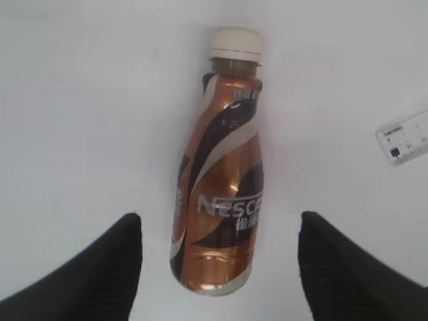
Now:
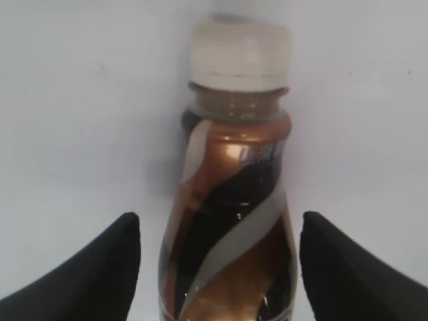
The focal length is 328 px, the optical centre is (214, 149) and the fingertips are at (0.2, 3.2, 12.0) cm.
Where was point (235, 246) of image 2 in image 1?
[228, 145]
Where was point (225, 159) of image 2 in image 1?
[225, 96]
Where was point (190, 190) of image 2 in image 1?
[204, 116]
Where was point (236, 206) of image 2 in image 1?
[230, 123]
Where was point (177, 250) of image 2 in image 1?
[194, 150]
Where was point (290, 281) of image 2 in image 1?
[260, 177]
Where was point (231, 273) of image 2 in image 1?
[225, 162]
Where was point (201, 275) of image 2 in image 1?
[207, 162]
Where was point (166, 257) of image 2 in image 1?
[186, 159]
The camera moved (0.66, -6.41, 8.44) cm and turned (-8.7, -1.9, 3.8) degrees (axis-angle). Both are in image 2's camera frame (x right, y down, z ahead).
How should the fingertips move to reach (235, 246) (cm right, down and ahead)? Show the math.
Same point in image 1: (228, 145)
Lens distortion: small
Corrected for the turn = (228, 145) rotated by (8.7, 1.9, -3.8) degrees = (237, 93)
Shift in y = 93 - 246 = -153 px
Pixels from centre = 93 - 149 = -56 px
Depth = (focal length * move down - pixels from centre * move ahead) / shift = (328 * (-6.41) - (-56) * 8.44) / (-153) = (-2102.48 - (-472.64)) / (-153) = -1629.84 / (-153) = 10.7 cm
Right of the camera = (x - centre x) * depth / focal length = (235 - 214) * 10.7 / 328 = 0.7 cm
Down from the camera = (y - centre y) * depth / focal length = (246 - 149) * 10.7 / 328 = 3.2 cm
From the fingertips = (right, down, depth) - fingertips = (0.7, 3.2, 10.7) - (0.2, 3.2, 12.0) = (0.5, 0.0, -1.3) cm
If I closed now, would that point be between the fingertips? yes
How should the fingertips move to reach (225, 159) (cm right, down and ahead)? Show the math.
Same point in image 1: (225, 96)
Lens distortion: small
Corrected for the turn = (225, 96) rotated by (8.7, 1.9, -3.8) degrees = (231, 42)
Shift in y = 42 - 159 = -117 px
Pixels from centre = 42 - 149 = -107 px
Depth = (focal length * move down - pixels from centre * move ahead) / shift = (328 * (-6.41) - (-107) * 8.44) / (-117) = (-2102.48 - (-903.08)) / (-117) = -1199.4 / (-117) = 10.3 cm
Right of the camera = (x - centre x) * depth / focal length = (225 - 214) * 10.3 / 328 = 0.3 cm
Down from the camera = (y - centre y) * depth / focal length = (159 - 149) * 10.3 / 328 = 0.3 cm
From the fingertips = (right, down, depth) - fingertips = (0.3, 0.3, 10.3) - (0.2, 3.2, 12.0) = (0.1, -2.9, -1.7) cm
If I closed now, would that point be between the fingertips? no
